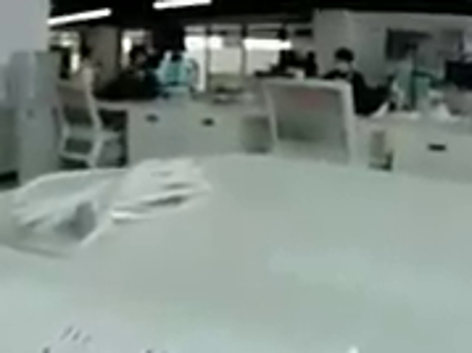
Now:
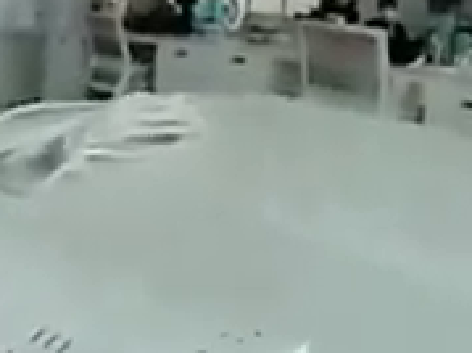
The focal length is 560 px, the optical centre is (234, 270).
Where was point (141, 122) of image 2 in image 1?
[155, 186]
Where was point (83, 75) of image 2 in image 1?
[56, 145]
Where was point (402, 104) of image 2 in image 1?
[370, 152]
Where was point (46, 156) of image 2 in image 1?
[72, 221]
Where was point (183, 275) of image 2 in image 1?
[228, 312]
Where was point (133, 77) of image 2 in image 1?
[106, 144]
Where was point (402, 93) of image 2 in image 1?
[368, 142]
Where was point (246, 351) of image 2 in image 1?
out of view
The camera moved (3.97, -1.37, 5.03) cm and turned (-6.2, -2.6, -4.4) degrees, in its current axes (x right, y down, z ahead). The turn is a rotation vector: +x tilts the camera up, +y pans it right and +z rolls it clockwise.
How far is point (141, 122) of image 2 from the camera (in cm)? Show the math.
Match in image 1: (155, 186)
Lens distortion: too large to triangulate
Depth ~ 53.0 cm
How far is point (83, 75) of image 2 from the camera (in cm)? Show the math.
Match in image 1: (56, 145)
Lens distortion: too large to triangulate
Depth ~ 360.0 cm
